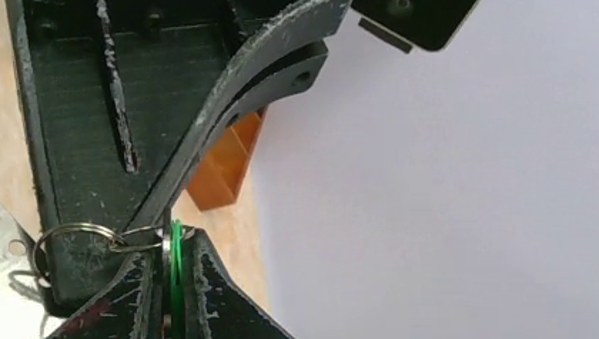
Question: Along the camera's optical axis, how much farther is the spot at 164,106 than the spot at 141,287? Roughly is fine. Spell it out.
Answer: six centimetres

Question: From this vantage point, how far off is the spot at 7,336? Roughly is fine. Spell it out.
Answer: thirteen centimetres

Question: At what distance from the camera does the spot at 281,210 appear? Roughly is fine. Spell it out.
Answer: ninety centimetres

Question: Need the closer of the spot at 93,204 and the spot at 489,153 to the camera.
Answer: the spot at 93,204

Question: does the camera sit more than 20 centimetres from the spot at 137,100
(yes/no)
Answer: no

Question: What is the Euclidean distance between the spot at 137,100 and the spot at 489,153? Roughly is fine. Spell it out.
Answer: seventy-one centimetres

